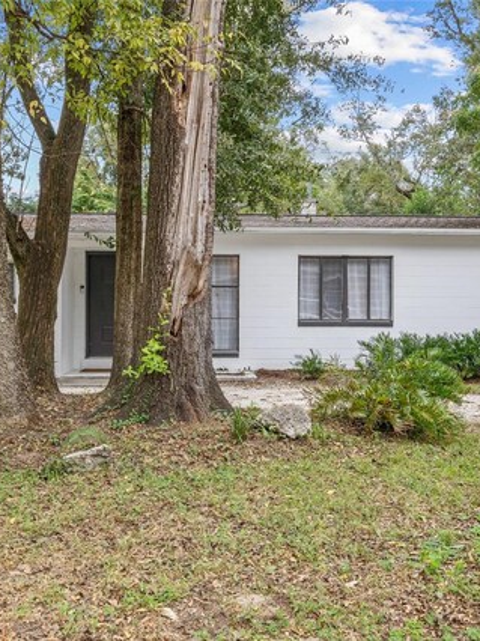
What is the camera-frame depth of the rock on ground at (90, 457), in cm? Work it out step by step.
Edges: (63, 464), (112, 451)
Real size across the view ≈ 33.6 cm
Size in the image = √((112 - 63)² + (464 - 451)²) = 51 px
Focal length ≈ 620 px
Distance = focal length × real size / size in the image = 620 × 33.6 / 51 = 408.5 cm
